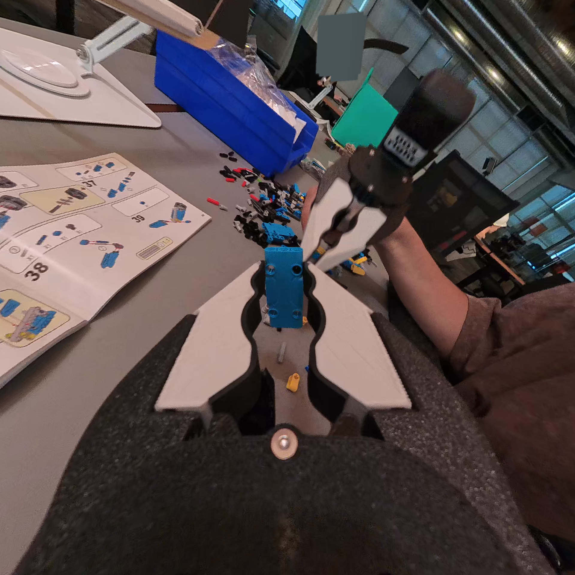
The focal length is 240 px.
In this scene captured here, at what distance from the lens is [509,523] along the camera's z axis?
44 mm

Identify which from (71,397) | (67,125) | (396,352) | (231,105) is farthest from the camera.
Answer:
(231,105)

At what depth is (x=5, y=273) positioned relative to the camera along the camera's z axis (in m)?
0.154

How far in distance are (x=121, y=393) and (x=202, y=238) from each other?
0.774 feet

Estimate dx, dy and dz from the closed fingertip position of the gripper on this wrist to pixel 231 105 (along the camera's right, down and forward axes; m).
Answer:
(-0.097, -0.303, 0.269)

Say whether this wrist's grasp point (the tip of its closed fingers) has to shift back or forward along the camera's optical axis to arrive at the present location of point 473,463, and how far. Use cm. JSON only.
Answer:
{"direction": "back", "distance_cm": 10.1}

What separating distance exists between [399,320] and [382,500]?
382mm

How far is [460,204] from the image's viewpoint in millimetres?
1245

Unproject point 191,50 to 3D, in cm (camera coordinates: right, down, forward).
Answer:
(-15.5, -38.3, 39.0)

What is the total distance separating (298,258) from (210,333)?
0.250 feet

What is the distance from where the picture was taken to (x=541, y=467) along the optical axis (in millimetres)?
238

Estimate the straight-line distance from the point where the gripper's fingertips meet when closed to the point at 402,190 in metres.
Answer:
0.173

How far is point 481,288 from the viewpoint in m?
3.381

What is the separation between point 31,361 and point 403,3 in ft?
24.121

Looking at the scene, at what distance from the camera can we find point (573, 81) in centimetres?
332.7

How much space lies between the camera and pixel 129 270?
19.2cm

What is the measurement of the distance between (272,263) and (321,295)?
52mm

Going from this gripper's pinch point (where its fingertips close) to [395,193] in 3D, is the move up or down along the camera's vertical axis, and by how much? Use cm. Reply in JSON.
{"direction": "up", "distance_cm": 8.1}

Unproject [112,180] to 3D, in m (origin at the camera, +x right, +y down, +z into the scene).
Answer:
(-0.182, -0.112, 0.251)

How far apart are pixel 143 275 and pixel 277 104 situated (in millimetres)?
463

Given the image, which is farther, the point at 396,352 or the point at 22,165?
the point at 22,165

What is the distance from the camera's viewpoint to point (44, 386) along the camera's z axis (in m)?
0.137

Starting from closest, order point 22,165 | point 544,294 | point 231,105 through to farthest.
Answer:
point 22,165
point 544,294
point 231,105

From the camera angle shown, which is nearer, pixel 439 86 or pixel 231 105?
pixel 439 86

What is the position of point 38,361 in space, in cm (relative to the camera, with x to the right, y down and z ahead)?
(-14.6, 4.3, 14.1)

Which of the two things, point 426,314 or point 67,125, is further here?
point 426,314

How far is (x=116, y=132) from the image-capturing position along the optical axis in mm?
305
